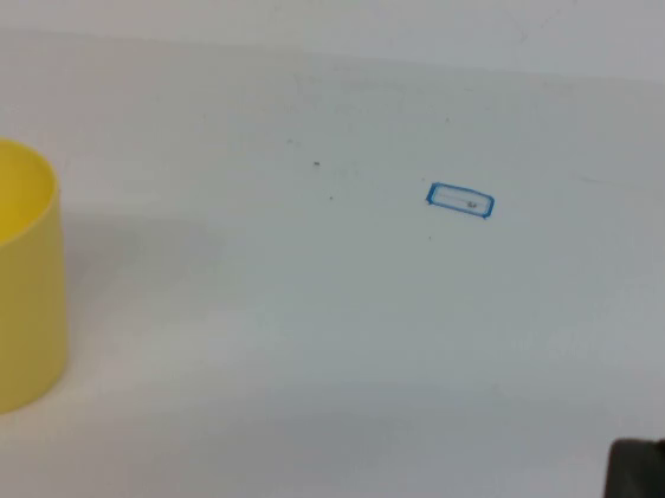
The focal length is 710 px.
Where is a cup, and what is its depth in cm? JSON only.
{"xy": [25, 278], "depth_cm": 24.4}
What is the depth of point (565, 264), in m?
0.390
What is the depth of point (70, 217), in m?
0.371
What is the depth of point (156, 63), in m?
0.498
